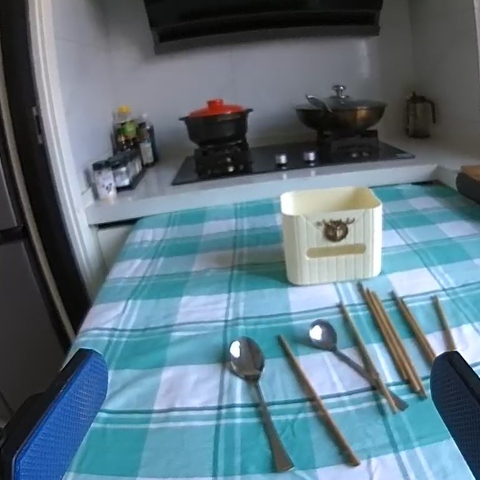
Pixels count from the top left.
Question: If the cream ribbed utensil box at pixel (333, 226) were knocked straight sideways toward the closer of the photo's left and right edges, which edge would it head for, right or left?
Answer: right

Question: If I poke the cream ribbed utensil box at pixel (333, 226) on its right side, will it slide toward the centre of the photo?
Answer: yes

